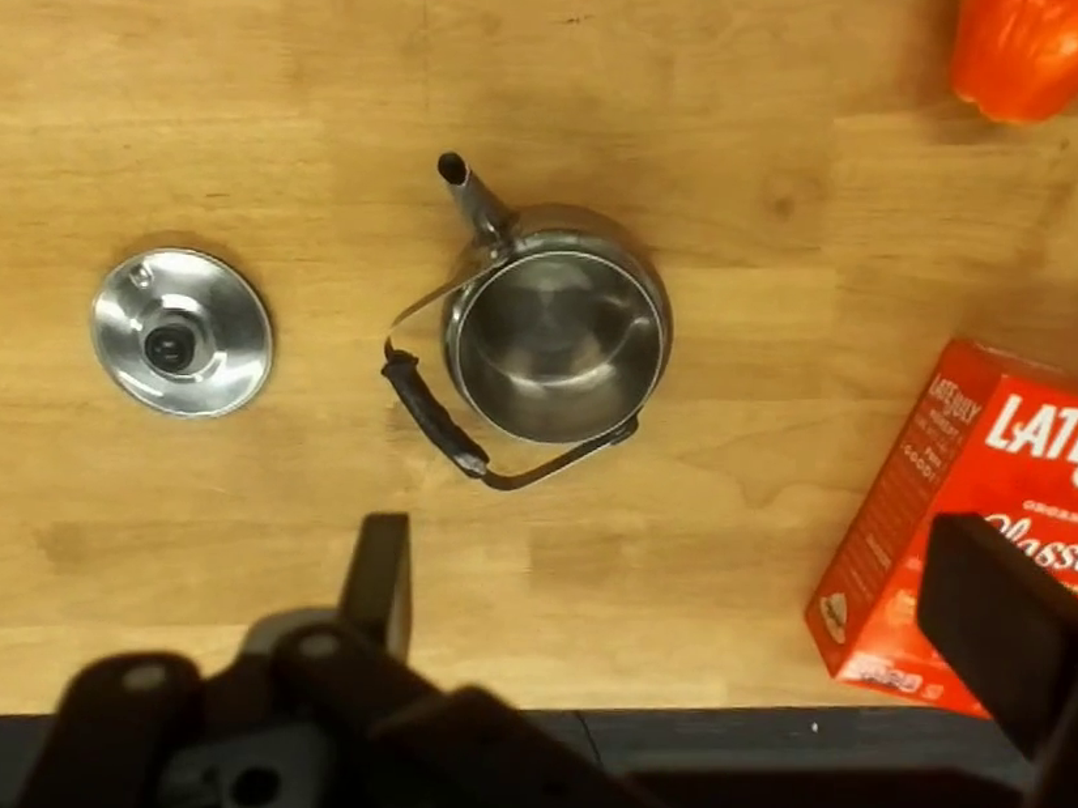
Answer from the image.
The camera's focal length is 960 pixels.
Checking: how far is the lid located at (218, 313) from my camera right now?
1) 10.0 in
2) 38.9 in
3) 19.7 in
3) 19.7 in
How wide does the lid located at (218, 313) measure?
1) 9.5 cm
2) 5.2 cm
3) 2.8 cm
1) 9.5 cm
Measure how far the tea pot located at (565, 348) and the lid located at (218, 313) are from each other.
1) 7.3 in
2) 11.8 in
1) 7.3 in
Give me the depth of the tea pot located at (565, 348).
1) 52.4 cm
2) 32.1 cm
1) 52.4 cm
